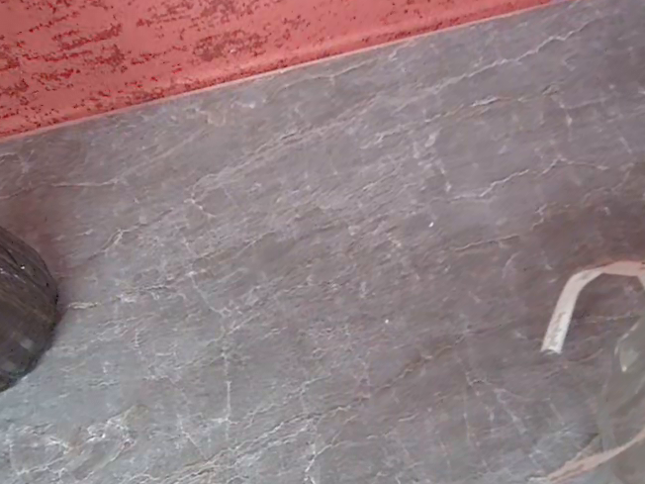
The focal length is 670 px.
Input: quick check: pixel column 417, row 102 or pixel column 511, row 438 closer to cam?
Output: Pixel column 511, row 438
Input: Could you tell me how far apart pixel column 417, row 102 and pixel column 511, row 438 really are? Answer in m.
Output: ~0.214 m
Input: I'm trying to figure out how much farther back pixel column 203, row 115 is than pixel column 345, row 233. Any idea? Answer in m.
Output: ~0.083 m
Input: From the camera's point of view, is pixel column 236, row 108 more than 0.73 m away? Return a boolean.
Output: False
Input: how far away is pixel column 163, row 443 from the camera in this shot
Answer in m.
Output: ~0.354 m
